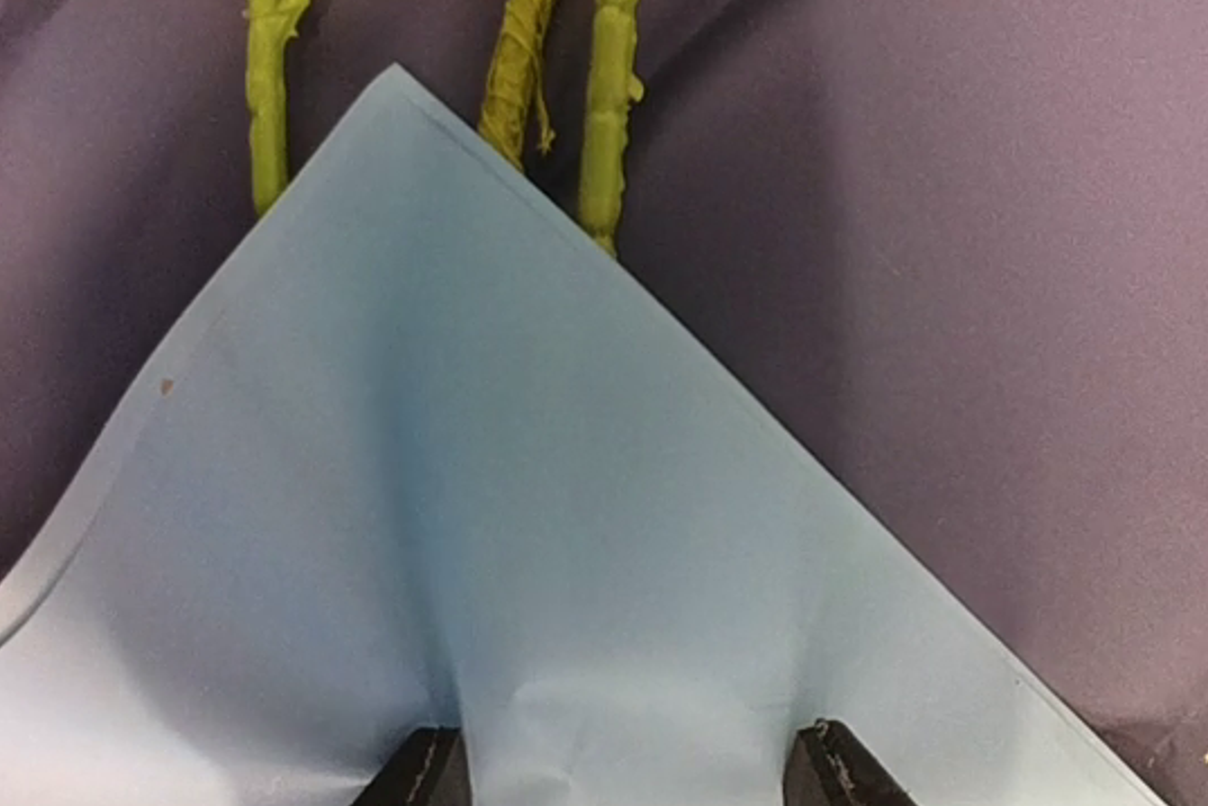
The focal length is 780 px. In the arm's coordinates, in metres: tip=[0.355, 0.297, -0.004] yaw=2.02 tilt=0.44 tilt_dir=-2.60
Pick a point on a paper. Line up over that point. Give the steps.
Paper: pixel (424, 473)
Going straight down, the gripper lands at: (642, 760)
Error right in the image: about -0.026 m
Error up in the image: about 0.039 m
Image right, in the arm's axes = (cos(yaw), sin(yaw)) = (cos(2.02), sin(2.02)) = (-0.434, 0.901)
Image up, in the arm's axes = (-sin(yaw), cos(yaw)) = (-0.901, -0.434)
Move = error right * image right + error up * image up = -0.026 * (-0.434, 0.901) + 0.039 * (-0.901, -0.434) = (-0.024, -0.040) m
Goal = tip + move = (0.355, 0.297) + (-0.024, -0.040) = (0.331, 0.257) m
Distance to move = sqrt((-0.024)^2 + (-0.040)^2) = 0.047 m
Lined up before the move (within 0.02 m)? 0.047 >= 0.02, so no
